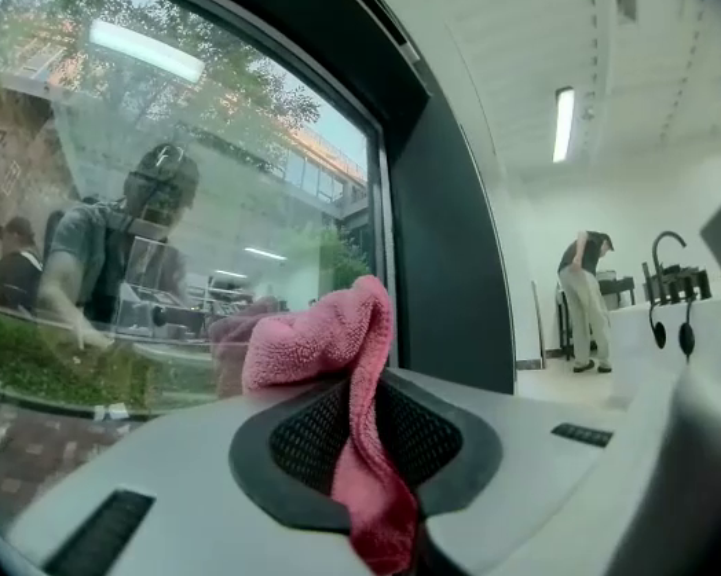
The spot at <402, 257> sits 20.2 cm from the camera.
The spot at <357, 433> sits 9.4 cm from the camera.
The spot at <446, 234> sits 17.4 cm from the camera.
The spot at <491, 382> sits 13.5 cm from the camera.
